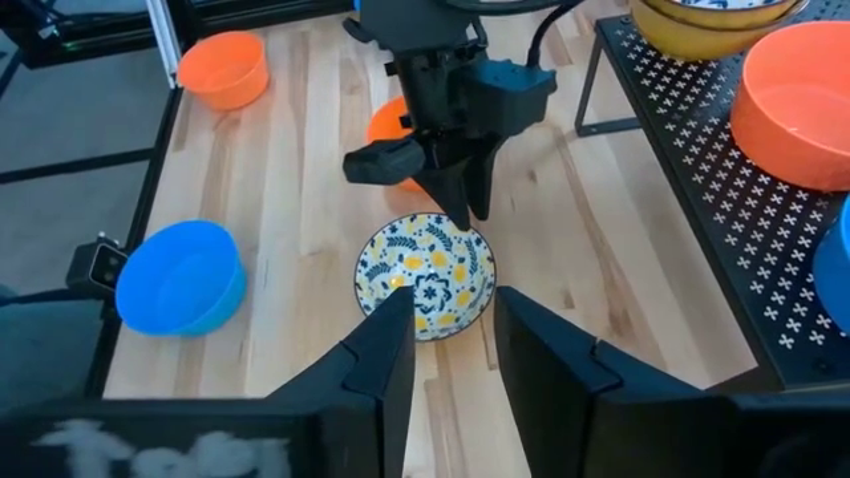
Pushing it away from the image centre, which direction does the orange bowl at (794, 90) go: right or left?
right
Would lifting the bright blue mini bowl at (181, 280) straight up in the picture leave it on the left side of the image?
yes
